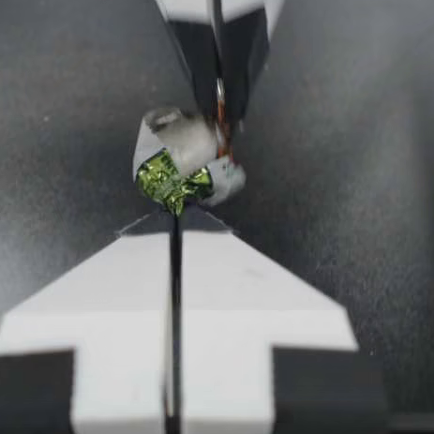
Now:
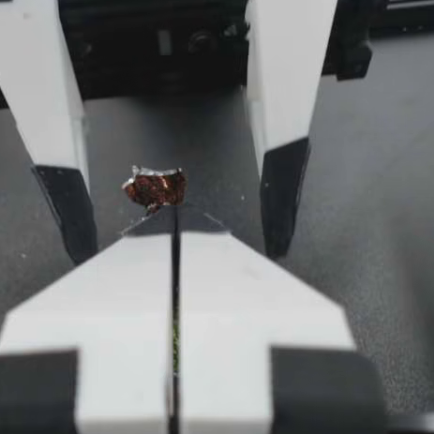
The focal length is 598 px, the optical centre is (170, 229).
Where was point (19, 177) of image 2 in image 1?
[37, 34]
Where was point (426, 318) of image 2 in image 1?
[431, 202]
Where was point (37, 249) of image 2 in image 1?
[60, 113]
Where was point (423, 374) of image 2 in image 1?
[421, 253]
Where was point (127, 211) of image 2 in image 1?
[149, 77]
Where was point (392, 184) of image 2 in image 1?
[415, 64]
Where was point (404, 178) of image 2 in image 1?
[428, 59]
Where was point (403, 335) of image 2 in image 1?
[407, 216]
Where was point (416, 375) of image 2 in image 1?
[415, 254]
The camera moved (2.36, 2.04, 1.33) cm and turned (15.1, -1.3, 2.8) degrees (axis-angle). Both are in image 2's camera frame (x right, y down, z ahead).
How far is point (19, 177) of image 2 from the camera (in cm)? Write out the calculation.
Match in image 1: (37, 34)
Lens distortion: small
Without the rotation = (37, 34) rotated by (-15.1, 1.3, -2.8) degrees = (52, 204)
Shift in x = 52 - 19 = 33 px
Pixels from centre = 52 - 170 = -118 px
Depth = (focal length * move right - pixels from centre * move ahead) / shift = (598 * 2.36 - (-118) * 1.33) / 33 = (1411.28 - (-156.94)) / 33 = 1568.22 / 33 = 47.5 cm
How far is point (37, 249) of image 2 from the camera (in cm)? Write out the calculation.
Match in image 1: (60, 113)
Lens distortion: small
Without the rotation = (60, 113) rotated by (-15.1, 1.3, -2.8) degrees = (74, 277)
Shift in x = 74 - 37 = 37 px
Pixels from centre = 74 - 170 = -96 px
Depth = (focal length * move right - pixels from centre * move ahead) / shift = (598 * 2.36 - (-96) * 1.33) / 37 = (1411.28 - (-127.68)) / 37 = 1538.96 / 37 = 41.6 cm
